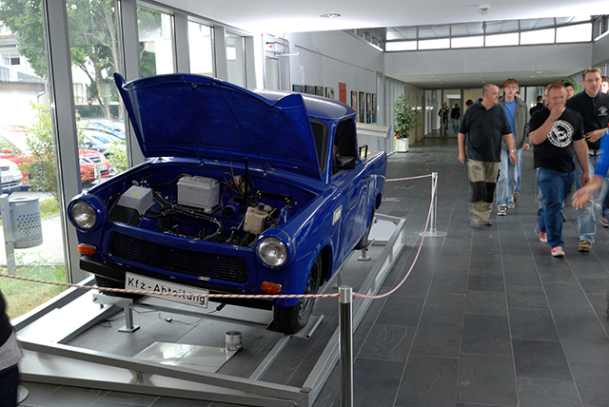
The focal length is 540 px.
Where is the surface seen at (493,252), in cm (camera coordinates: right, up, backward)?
(207, -54, -588)

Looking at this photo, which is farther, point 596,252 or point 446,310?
point 596,252

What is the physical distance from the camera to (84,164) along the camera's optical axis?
5.23 metres

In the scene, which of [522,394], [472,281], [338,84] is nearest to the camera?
[522,394]

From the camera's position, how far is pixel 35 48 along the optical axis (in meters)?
4.61

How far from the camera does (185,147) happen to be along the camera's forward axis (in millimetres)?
4055

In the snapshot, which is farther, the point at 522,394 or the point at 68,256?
the point at 68,256

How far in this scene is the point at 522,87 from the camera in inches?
1188

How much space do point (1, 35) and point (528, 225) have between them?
631 cm

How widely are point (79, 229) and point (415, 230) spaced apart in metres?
4.61

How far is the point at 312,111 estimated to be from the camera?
395 cm

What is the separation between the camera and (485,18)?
8211 mm

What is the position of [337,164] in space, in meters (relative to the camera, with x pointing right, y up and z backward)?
(0.25, 0.29, -4.07)

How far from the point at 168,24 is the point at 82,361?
488 centimetres

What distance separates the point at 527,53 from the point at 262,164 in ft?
56.0

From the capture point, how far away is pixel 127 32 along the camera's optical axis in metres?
5.80

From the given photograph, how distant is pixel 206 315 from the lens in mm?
3604

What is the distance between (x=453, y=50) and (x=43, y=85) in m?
16.7

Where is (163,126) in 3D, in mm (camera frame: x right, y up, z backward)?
(-1032, 560, -3922)

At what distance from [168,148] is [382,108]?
15.5 m

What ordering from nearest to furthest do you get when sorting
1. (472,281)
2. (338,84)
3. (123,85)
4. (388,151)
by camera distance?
(123,85) < (472,281) < (338,84) < (388,151)

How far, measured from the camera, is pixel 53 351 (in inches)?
121

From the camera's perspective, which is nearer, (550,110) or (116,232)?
(116,232)
